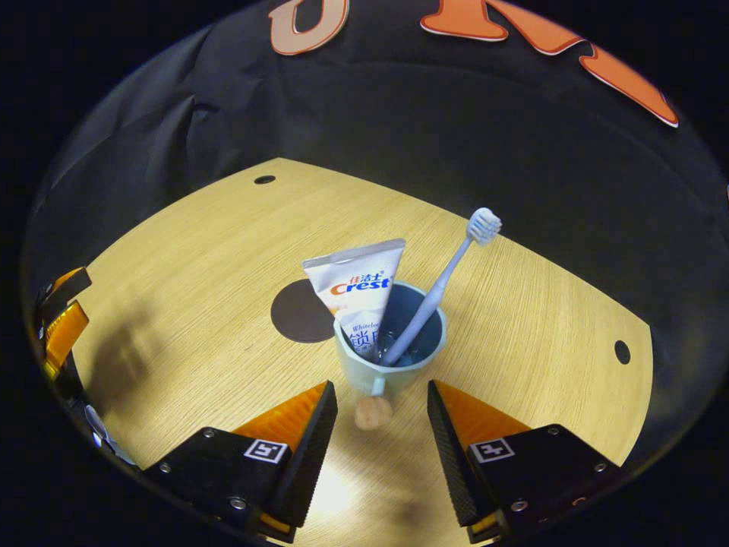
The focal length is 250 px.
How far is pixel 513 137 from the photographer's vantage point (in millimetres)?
257

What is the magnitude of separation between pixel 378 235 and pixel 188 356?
1.200ft

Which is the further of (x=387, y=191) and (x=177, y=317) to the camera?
(x=387, y=191)

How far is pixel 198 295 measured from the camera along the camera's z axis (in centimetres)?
30.3

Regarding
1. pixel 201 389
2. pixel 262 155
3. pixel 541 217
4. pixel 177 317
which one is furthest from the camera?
pixel 262 155

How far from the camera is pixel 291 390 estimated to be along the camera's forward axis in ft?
0.72

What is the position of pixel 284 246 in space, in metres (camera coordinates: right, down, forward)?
(-0.134, -0.051, 0.389)

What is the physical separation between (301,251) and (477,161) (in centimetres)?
33.7

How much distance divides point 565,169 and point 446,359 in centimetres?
35.2

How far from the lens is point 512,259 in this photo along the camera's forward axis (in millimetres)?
389

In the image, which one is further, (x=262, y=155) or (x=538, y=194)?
(x=262, y=155)

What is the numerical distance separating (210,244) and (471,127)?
19.86 inches

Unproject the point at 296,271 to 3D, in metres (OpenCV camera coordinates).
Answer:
(-0.100, -0.004, 0.349)

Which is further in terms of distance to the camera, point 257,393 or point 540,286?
point 540,286

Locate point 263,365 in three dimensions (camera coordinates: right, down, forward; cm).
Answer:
(-11.5, 11.6, 23.9)

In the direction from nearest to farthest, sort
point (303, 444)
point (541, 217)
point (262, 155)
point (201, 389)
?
point (303, 444), point (201, 389), point (541, 217), point (262, 155)

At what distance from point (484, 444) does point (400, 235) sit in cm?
38.8

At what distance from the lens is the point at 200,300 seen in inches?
11.71

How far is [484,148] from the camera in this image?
0.31m

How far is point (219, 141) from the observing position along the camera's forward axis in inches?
23.02

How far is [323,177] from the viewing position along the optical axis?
1.927 ft

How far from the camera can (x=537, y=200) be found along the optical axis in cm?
30.9

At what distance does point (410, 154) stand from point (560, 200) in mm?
289
